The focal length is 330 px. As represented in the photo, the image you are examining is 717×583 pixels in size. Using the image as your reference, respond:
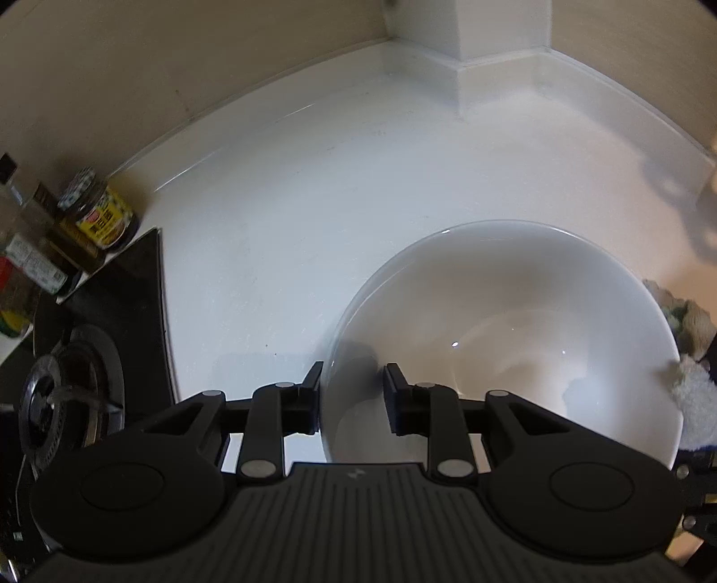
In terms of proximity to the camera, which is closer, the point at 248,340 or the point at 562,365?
the point at 562,365

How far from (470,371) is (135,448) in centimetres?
19.4

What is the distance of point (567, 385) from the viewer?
187 millimetres

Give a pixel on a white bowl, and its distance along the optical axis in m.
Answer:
[516,323], 0.204 m

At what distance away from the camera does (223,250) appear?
0.37 m

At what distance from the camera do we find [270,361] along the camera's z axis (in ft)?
0.94

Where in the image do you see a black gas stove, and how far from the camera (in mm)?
[88, 358], 332 mm

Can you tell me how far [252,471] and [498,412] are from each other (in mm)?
67

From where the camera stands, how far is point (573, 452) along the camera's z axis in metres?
0.06

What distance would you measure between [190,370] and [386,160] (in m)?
0.33

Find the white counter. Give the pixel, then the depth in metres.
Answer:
(290, 202), 0.382 metres

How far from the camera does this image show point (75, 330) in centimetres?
36.6

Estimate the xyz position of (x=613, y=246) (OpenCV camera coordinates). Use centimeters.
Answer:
(26.9, -5.3, 27.0)

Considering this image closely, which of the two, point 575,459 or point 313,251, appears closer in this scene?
point 575,459

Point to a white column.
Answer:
(501, 41)

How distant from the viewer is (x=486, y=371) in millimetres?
207

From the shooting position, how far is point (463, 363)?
208 millimetres

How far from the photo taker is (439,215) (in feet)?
1.08

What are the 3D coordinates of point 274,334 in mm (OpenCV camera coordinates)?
(-74, 33, 301)

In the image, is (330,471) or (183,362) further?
(183,362)

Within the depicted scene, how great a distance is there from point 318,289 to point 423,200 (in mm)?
147
